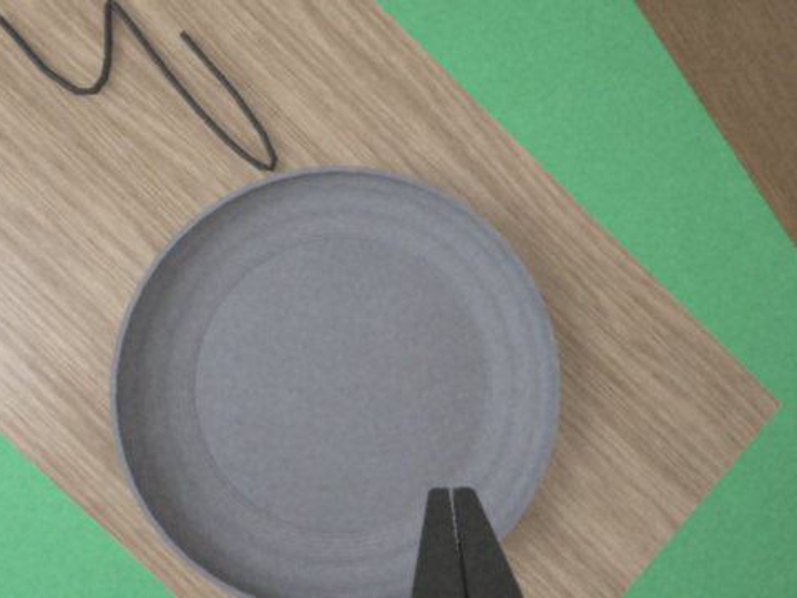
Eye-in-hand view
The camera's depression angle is 84°.
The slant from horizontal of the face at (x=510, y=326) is 21°.
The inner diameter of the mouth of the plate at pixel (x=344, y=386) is 0.23 metres.
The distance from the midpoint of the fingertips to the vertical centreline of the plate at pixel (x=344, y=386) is 0.03 metres.
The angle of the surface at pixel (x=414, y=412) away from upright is 90°.
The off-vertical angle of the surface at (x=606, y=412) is 90°.
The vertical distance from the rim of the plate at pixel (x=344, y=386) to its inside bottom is 0.02 metres.
